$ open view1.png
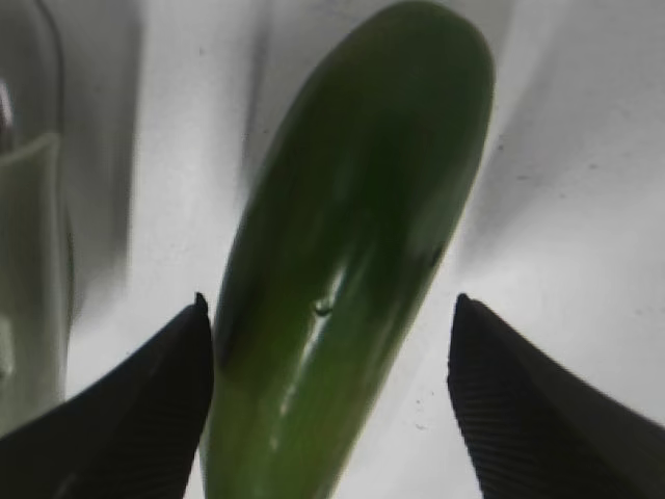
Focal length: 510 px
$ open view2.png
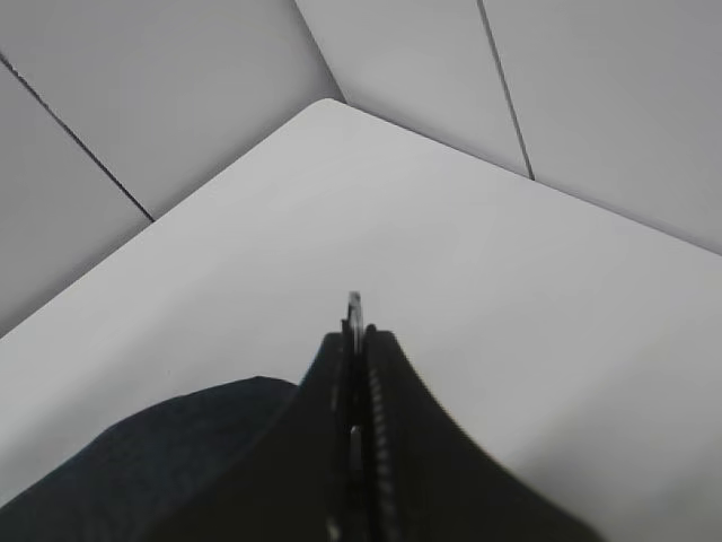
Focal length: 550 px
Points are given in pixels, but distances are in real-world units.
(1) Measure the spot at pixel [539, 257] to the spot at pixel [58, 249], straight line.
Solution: 0.641 metres
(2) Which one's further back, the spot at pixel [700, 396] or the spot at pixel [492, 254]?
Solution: the spot at pixel [492, 254]
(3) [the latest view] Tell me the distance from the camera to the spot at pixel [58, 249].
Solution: 0.754 metres
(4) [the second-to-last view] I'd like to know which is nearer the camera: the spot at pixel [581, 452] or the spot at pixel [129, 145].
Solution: the spot at pixel [581, 452]
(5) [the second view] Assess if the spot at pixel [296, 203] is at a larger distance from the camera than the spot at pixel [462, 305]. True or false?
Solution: true
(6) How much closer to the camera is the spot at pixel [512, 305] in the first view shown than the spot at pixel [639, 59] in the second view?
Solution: 0.157 metres
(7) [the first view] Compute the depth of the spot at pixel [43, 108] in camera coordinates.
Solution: 0.135 metres
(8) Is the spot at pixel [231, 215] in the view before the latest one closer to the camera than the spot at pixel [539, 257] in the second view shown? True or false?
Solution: true
